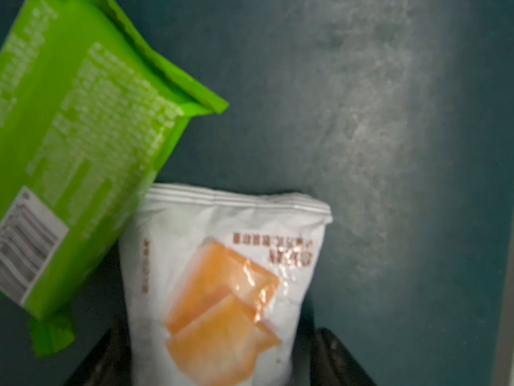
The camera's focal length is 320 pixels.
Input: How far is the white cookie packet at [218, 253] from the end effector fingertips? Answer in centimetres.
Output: 3.6
